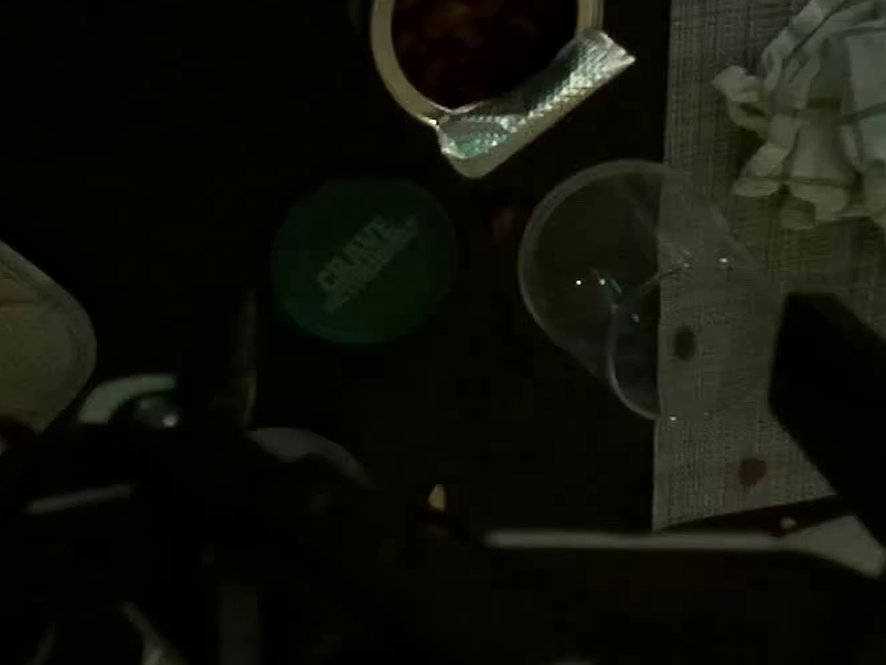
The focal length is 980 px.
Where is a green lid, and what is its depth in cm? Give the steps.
Location: (365, 262)
Edge pixels: (268, 262), (456, 262)
Apparent span = 456 - 268 = 188 px
Real span ≈ 8.8 cm
Depth = focal length * real span / apparent span = 980 * 8.8 / 188 = 45.9 cm
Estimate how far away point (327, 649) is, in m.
0.089
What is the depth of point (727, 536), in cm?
55.0
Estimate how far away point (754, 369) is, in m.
0.505
